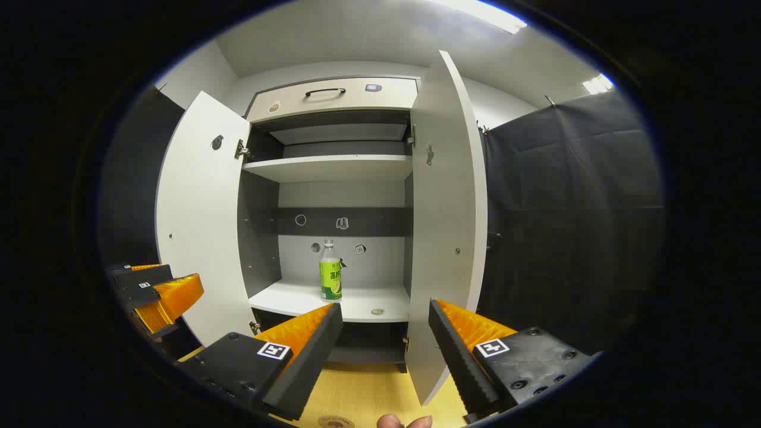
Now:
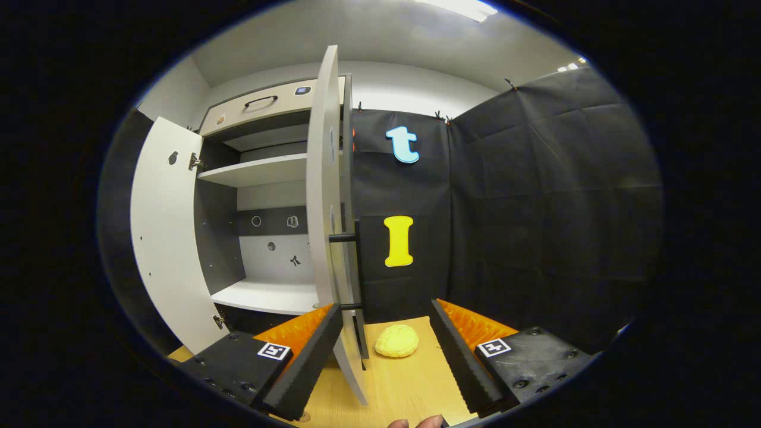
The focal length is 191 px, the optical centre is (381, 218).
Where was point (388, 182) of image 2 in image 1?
hidden
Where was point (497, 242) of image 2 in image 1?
[529, 252]
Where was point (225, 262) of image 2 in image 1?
[263, 262]
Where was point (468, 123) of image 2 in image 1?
[506, 136]
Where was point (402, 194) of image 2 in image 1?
hidden
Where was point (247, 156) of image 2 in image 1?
[292, 150]
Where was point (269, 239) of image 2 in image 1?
[313, 239]
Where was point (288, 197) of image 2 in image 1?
[339, 197]
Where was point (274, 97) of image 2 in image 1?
[342, 90]
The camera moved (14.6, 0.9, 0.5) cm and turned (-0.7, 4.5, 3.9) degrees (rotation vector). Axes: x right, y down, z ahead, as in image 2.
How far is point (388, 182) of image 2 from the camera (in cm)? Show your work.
In image 1: hidden, so can't triangulate
Depth ~ 106.1 cm
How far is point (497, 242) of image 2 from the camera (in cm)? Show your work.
In image 1: (529, 252)
Lens distortion: too large to triangulate
Depth ~ 81.5 cm
